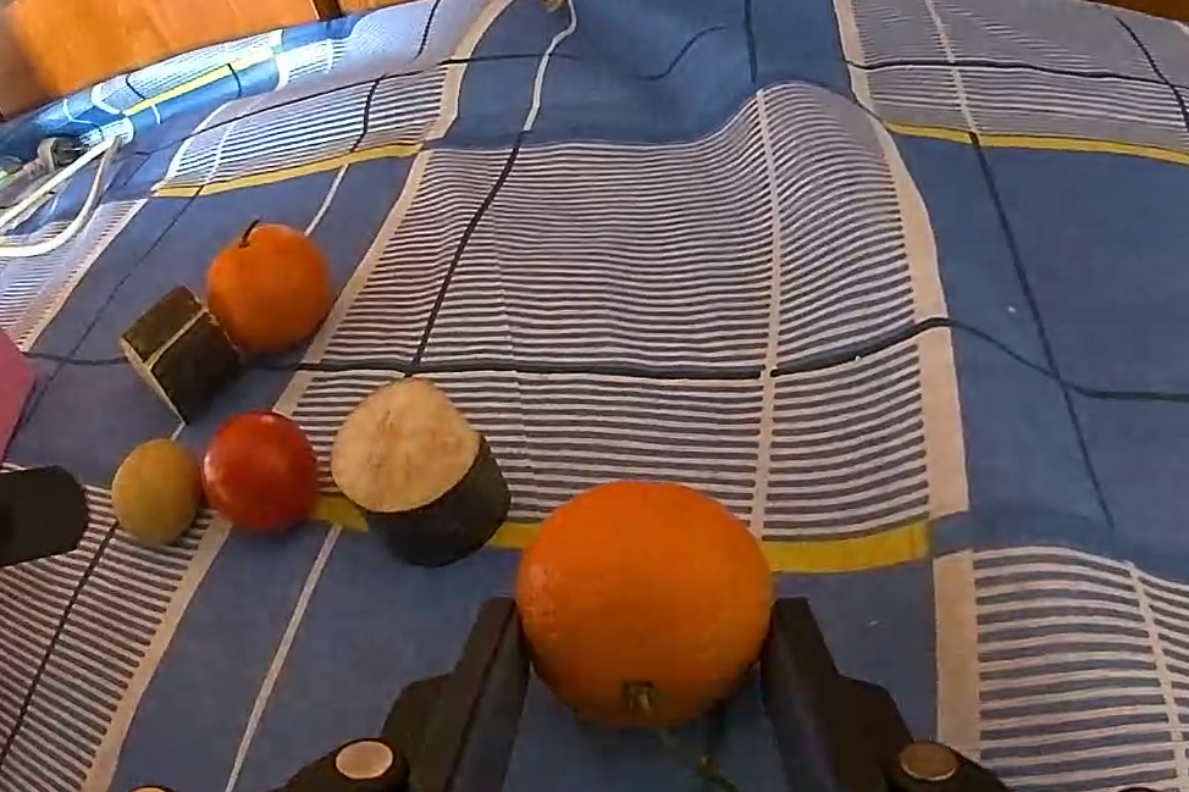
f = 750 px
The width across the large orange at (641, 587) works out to 3.9 centimetres.
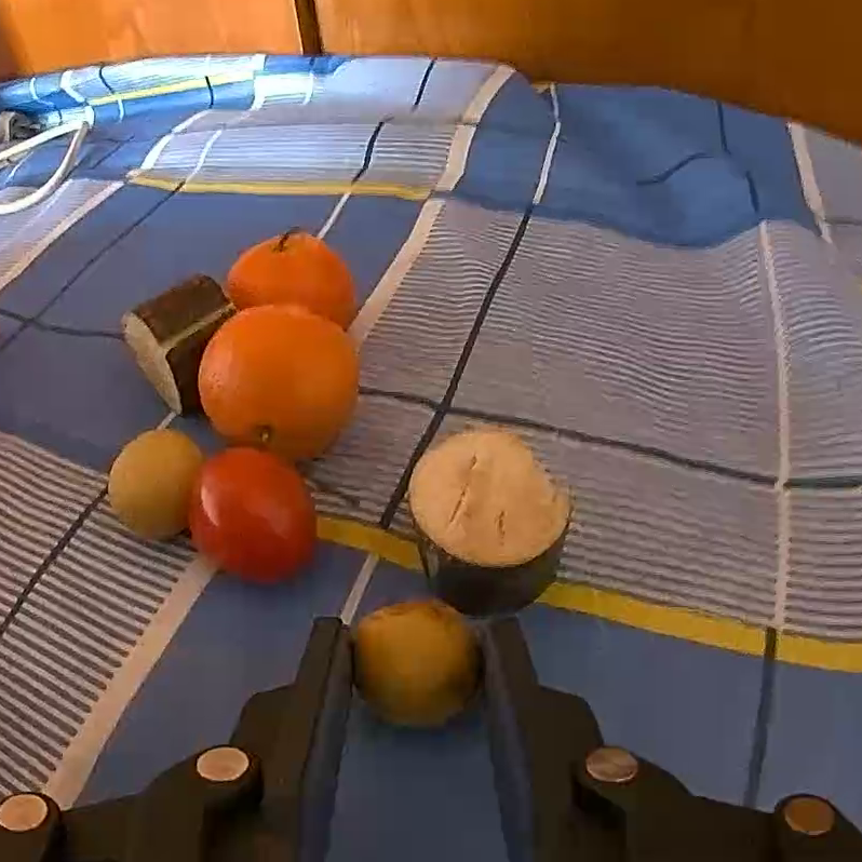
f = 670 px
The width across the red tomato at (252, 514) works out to 2.9 centimetres.
